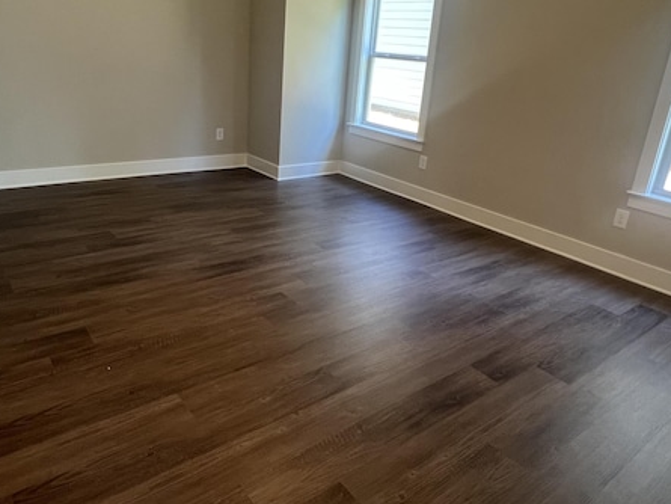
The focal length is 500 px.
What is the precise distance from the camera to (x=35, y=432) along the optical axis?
1.69m

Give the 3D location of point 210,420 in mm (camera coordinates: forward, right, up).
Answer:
(1812, -448, -595)

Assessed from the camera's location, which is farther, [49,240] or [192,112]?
[192,112]

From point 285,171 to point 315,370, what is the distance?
3.12 metres

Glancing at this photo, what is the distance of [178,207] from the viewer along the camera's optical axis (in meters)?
3.95

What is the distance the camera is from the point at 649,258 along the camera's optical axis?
3.17 meters

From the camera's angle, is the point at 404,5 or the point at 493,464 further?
the point at 404,5

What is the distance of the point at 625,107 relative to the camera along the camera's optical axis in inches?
121

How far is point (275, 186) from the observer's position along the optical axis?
469 centimetres

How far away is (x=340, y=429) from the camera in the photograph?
182cm

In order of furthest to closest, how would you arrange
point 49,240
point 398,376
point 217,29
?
point 217,29 → point 49,240 → point 398,376

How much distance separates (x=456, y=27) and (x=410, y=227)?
5.41ft

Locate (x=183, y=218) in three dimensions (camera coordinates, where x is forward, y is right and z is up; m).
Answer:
(3.74, -1.16, 0.26)

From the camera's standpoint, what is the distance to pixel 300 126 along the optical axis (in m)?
4.85

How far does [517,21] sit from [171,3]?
2.96 m

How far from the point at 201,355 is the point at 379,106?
3.46m

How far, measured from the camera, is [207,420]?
1.81m

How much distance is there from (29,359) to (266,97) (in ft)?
11.3

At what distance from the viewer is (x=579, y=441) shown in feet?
6.12

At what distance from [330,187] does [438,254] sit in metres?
1.69

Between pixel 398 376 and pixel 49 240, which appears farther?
pixel 49 240

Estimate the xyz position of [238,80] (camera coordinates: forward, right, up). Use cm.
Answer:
(493, -98, 174)

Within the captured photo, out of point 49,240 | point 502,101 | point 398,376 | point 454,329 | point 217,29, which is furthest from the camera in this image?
point 217,29
